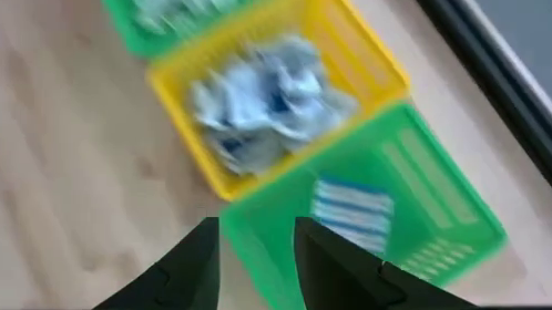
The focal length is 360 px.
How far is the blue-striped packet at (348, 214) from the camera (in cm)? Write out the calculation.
Real size ≈ 6.3 cm
Opposite edges: (312, 207), (391, 224)
Size in the image = sqrt((391 - 312)^2 + (224 - 207)^2) = 81 px
Depth = focal length * real size / size in the image = 360 * 6.3 / 81 = 28.0 cm
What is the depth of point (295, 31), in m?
0.303
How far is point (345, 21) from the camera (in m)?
0.265
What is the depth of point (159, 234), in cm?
29.5
